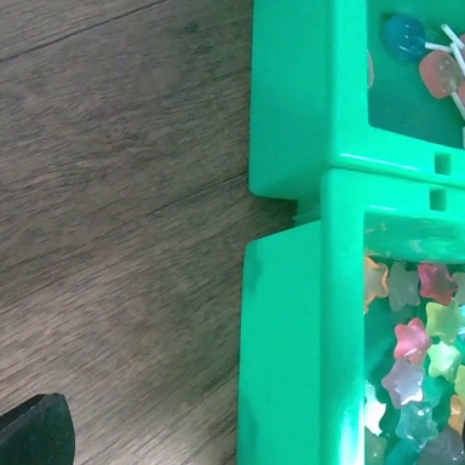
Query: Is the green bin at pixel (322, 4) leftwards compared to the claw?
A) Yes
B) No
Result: B
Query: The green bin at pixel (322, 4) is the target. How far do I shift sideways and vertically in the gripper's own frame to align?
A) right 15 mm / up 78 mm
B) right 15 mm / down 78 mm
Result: A
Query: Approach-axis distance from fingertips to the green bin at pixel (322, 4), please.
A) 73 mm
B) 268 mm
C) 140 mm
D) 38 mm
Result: A
